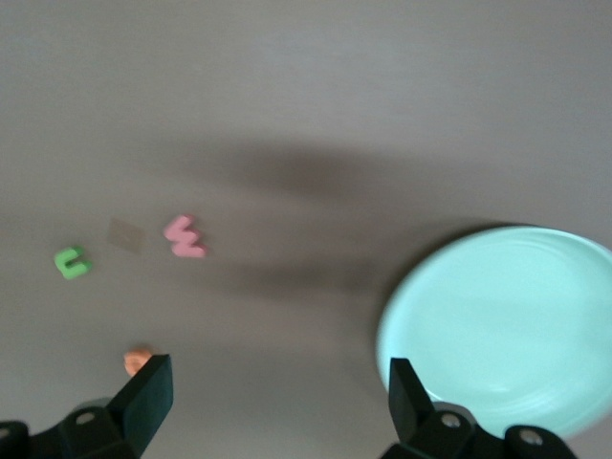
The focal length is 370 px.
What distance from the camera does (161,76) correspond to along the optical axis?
0.878 ft

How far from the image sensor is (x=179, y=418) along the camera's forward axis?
0.356 m

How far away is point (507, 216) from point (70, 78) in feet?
1.126

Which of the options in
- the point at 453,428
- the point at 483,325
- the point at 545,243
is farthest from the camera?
the point at 483,325

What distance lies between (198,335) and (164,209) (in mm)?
115

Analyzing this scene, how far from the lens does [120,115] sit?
27.7 cm

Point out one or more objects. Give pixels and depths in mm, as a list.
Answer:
- green plate (501, 324): 300 mm

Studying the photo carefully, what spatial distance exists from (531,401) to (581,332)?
72 mm

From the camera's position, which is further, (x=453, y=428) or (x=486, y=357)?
(x=486, y=357)

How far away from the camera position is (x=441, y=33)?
24.7 centimetres

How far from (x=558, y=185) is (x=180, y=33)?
29.4cm

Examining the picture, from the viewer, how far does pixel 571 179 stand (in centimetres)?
26.7

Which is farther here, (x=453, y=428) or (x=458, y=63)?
(x=458, y=63)

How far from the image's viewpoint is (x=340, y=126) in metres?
0.269

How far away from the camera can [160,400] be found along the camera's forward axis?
138 mm

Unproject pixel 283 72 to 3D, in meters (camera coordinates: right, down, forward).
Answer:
(-0.018, -0.113, 0.261)

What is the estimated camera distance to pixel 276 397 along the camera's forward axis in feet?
1.117

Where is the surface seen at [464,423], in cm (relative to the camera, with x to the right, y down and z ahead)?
(4.4, 5.4, 10.3)
